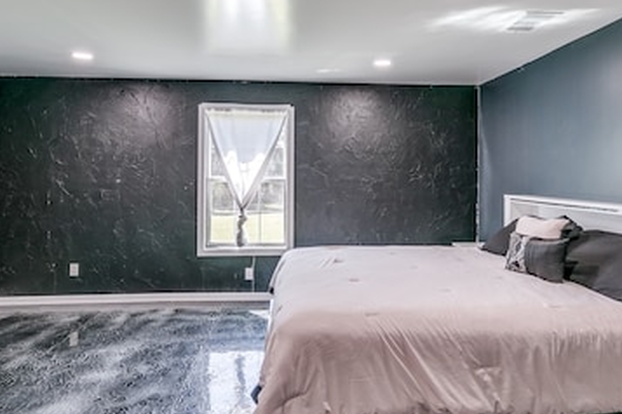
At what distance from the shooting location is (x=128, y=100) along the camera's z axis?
16.3ft

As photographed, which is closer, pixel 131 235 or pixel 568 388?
pixel 568 388

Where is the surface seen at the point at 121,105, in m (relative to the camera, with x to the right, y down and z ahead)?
(-1.98, -1.08, 4.97)

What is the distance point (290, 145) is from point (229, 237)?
47.6 inches

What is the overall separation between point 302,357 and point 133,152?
3.74 metres

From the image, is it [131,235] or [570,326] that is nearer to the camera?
[570,326]

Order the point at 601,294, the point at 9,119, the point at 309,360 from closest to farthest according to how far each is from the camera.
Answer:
the point at 309,360
the point at 601,294
the point at 9,119

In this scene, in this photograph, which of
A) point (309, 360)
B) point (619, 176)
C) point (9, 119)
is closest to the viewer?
point (309, 360)

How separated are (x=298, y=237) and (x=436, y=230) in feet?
5.00

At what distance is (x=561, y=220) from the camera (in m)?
3.08

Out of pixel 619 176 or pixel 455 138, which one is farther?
pixel 455 138

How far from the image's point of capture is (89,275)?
507 cm

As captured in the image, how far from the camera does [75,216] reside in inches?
197

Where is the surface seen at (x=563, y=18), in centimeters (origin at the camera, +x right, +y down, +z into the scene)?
(162, -121, 293)

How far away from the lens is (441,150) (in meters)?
5.22

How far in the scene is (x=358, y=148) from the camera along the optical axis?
16.9 feet

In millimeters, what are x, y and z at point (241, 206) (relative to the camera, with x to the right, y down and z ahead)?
(-747, -25, 5175)

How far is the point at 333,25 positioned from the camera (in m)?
3.11

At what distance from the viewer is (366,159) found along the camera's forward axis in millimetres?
5185

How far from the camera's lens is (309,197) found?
517cm

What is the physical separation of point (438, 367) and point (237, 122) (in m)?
3.69

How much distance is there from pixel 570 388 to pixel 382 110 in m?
3.64

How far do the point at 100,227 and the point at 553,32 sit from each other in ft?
14.9
